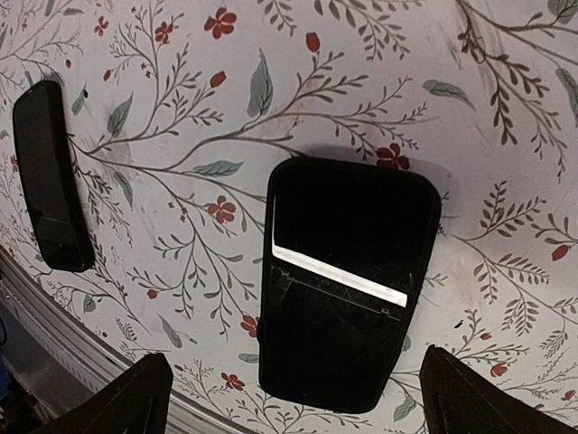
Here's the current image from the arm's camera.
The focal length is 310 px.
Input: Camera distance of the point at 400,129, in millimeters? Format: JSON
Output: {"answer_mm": 122}
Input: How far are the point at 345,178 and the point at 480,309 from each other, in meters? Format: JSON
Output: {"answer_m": 0.10}
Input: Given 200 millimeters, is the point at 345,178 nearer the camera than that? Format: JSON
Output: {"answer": true}
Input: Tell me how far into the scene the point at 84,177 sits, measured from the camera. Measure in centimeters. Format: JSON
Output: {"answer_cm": 18}
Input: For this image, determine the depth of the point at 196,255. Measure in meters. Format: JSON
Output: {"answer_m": 0.17}
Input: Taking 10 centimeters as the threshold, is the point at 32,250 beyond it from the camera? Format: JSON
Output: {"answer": true}
